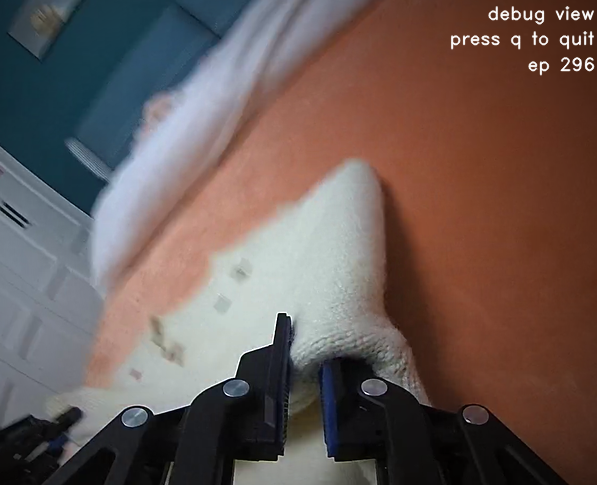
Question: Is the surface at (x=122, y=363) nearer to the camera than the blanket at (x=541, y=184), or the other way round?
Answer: The blanket at (x=541, y=184) is in front.

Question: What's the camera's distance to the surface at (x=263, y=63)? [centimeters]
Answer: Somewhere near 75.6 centimetres.

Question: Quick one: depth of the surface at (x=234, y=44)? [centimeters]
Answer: Somewhere near 80.9 centimetres.

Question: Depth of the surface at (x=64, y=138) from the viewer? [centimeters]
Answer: Approximately 152.8 centimetres.

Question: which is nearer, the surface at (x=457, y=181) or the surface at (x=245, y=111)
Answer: The surface at (x=457, y=181) sits closer.

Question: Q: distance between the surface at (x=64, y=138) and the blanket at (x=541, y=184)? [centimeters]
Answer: Around 213.2 centimetres, point to point.

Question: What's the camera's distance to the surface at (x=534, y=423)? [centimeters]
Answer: Roughly 8.3 centimetres.

